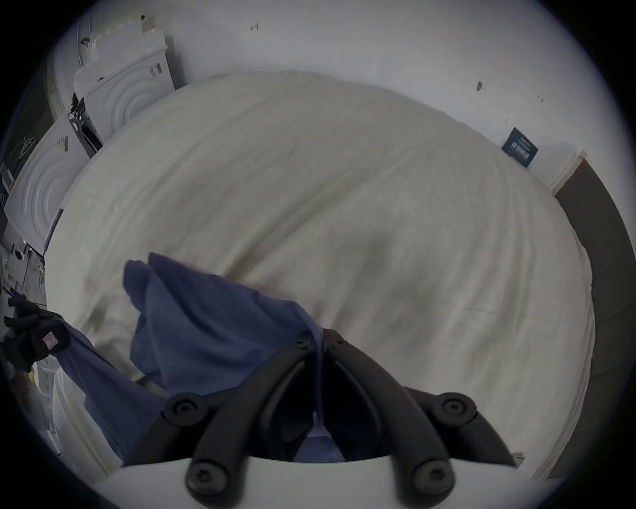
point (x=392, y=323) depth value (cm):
14.1
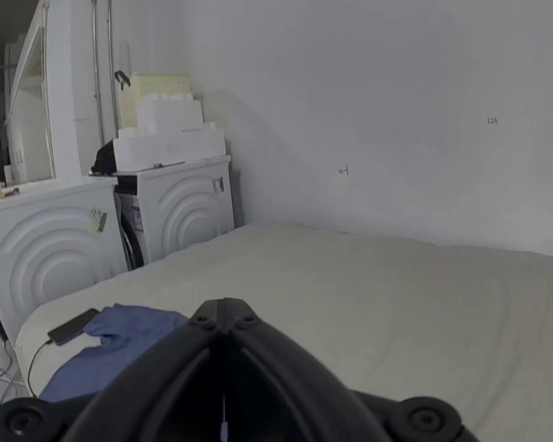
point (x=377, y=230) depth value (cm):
124.9
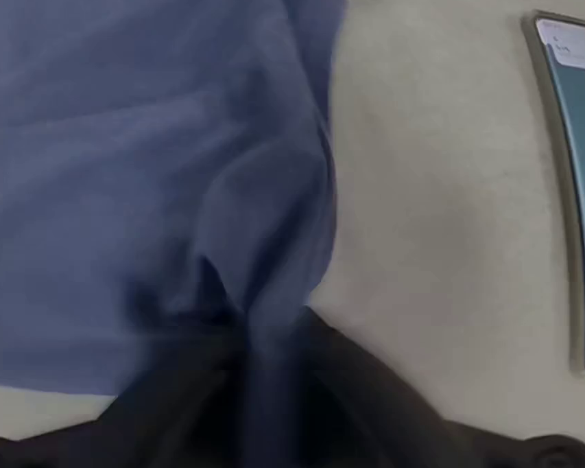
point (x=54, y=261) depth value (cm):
13.0
